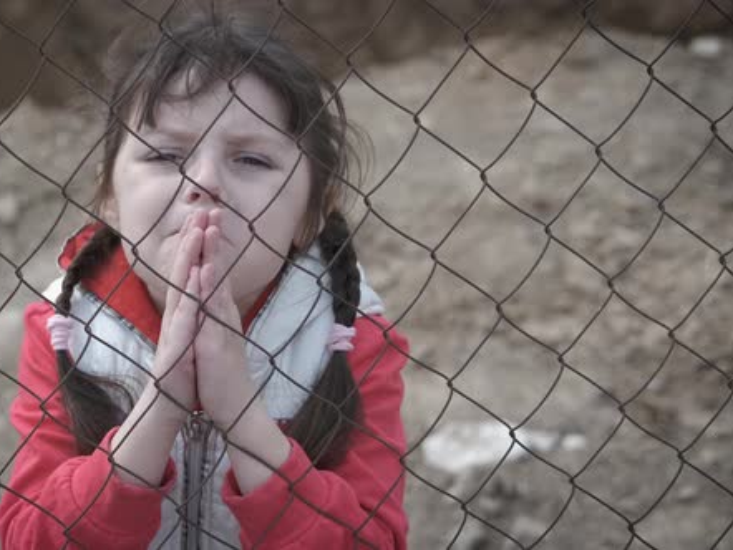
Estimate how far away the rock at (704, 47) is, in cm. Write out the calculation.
Opposite edges: (688, 47), (725, 47)
Actual size ≈ 15.1 cm
Apparent size = 725 - 688 = 37 px
Focal length ≈ 1090 px
Depth = focal length · actual size / apparent size = 1090 · 15.1 / 37 = 444.8 cm
